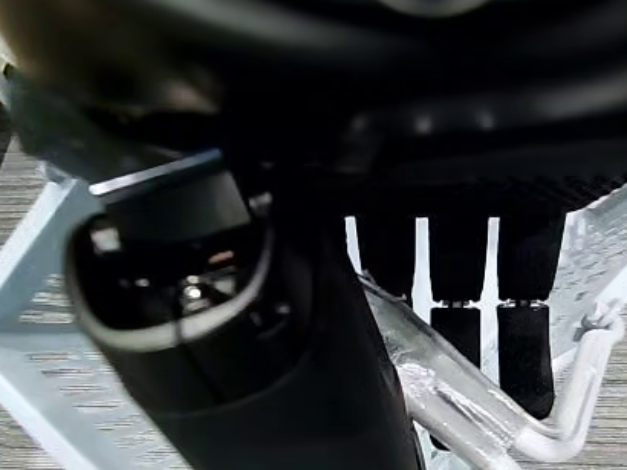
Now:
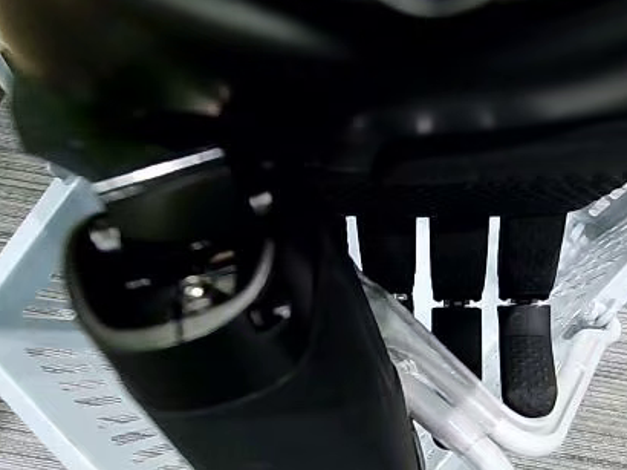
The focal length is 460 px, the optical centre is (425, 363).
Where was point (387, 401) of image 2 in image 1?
on the gripper
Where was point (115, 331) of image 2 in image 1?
on the gripper
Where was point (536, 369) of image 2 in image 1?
moved
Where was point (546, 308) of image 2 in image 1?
on the gripper
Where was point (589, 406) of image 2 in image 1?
hidden
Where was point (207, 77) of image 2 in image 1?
on the gripper
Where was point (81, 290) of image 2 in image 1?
on the gripper
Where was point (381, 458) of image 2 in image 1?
on the gripper
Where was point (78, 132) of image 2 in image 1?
on the gripper
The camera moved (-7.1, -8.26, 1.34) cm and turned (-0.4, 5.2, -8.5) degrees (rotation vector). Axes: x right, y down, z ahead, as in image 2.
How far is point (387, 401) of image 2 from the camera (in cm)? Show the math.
Same point in image 1: it moves with the camera, so can't triangulate
Depth by eye ≈ 6.9 cm
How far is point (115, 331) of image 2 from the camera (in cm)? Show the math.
Same point in image 1: it moves with the camera, so can't triangulate
Depth by eye ≈ 4.9 cm
